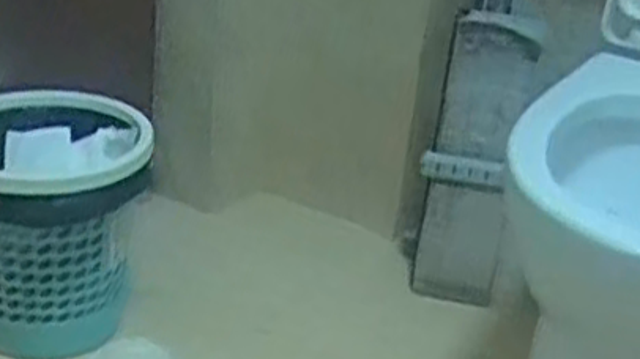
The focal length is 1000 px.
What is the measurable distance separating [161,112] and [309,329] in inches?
18.50

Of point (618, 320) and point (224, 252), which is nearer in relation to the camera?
point (618, 320)

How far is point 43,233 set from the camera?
3.611 ft

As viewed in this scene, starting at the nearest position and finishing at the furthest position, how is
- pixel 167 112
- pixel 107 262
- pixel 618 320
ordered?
pixel 618 320, pixel 107 262, pixel 167 112

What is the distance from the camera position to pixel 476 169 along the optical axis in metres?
1.343

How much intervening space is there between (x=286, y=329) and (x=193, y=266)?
0.155 metres

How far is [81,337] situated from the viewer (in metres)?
1.221

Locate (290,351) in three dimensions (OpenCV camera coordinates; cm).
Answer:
(-3.9, 23.0, 133.2)

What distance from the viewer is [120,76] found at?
5.287 ft

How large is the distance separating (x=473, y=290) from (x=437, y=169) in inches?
6.73

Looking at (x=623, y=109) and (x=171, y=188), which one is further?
(x=171, y=188)

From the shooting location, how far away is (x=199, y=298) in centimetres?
134.1

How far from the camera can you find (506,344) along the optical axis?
1.328 meters

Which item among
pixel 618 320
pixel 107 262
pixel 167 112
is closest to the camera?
pixel 618 320

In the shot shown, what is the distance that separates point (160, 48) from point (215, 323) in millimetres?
451

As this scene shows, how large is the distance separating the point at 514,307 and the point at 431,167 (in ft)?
0.705

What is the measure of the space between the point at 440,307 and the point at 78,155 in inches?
20.53

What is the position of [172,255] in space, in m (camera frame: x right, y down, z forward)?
(-0.204, 0.106, 1.375)

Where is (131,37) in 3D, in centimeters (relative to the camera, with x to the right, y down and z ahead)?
(-29.0, -22.0, 152.6)

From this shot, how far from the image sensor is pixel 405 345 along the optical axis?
133.8cm

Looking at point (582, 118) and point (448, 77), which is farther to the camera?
point (448, 77)

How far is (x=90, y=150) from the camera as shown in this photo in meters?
1.245

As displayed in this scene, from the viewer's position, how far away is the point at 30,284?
113.9 centimetres
